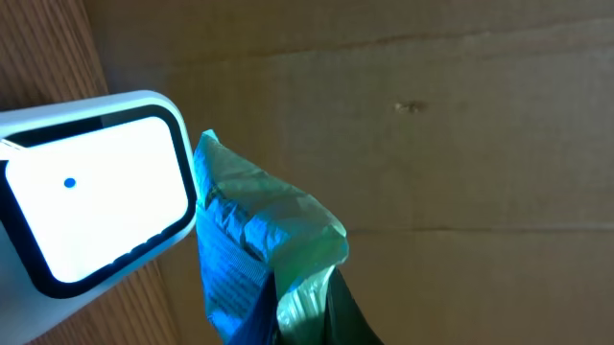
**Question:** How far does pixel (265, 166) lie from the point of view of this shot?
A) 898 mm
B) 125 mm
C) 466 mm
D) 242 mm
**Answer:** D

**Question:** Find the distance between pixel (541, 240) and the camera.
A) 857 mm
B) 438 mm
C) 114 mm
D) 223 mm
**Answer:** D

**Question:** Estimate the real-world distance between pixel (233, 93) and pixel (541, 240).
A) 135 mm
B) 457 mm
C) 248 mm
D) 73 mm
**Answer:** C

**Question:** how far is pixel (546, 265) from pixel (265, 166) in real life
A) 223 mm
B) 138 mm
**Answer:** A

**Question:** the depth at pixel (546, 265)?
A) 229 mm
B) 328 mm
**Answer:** A

